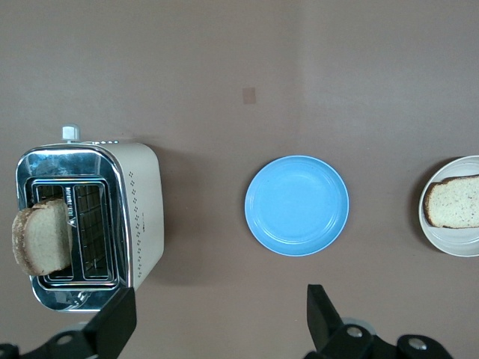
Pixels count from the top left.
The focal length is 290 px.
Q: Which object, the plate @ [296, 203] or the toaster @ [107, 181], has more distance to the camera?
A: the plate
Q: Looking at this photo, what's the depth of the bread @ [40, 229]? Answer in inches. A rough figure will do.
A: 15 in
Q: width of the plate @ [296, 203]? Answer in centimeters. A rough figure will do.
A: 20 cm
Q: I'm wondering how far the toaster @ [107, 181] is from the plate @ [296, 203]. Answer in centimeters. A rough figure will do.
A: 34 cm
